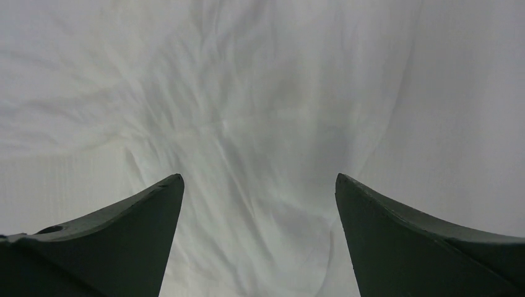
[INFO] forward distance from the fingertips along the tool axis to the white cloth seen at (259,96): 72 millimetres
